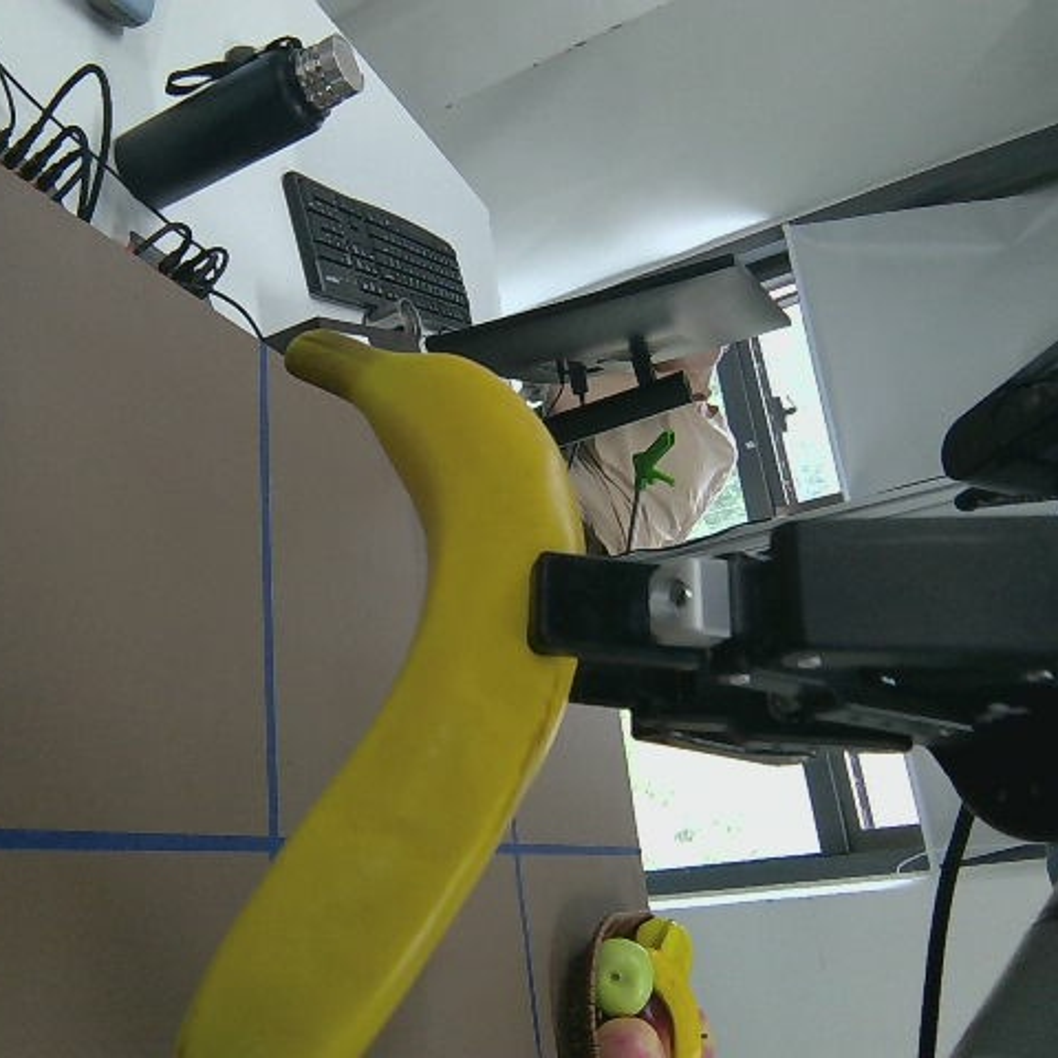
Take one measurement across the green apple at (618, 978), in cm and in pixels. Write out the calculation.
Physical span ≈ 6.0 cm
Edges: (596, 978), (653, 978)
Span in pixels = 653 - 596 = 57 px
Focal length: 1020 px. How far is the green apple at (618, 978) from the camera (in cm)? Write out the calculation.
Distance from the camera = focal length × physical span / span in pixels = 1020 × 6.0 / 57 = 107.4 cm
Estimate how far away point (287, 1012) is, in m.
0.203
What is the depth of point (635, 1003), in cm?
105.5
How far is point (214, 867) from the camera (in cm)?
64.7
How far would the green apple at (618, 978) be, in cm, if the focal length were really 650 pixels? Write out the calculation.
Distance from the camera = focal length × physical span / span in pixels = 650 × 6.0 / 57 = 68.4 cm
